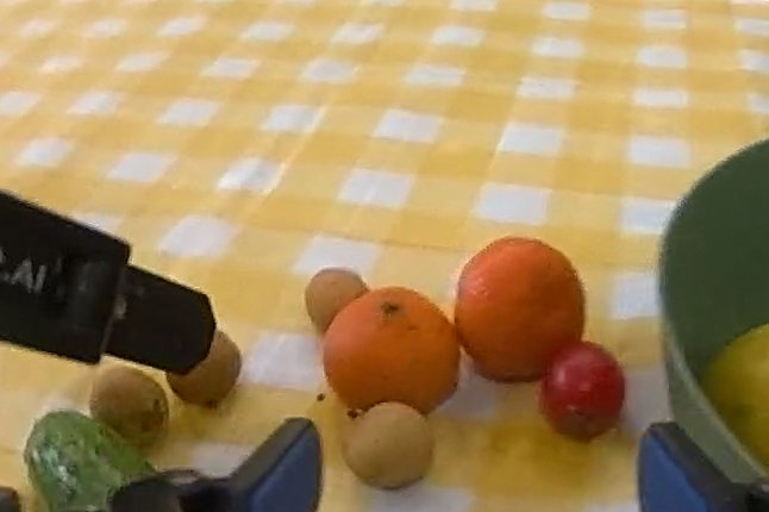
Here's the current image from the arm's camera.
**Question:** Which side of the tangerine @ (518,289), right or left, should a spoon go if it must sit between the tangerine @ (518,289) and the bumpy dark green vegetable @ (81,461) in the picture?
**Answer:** left

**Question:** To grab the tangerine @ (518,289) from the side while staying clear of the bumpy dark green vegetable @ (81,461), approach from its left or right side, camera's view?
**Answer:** right

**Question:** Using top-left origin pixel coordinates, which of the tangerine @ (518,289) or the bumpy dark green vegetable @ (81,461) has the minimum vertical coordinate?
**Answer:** the tangerine

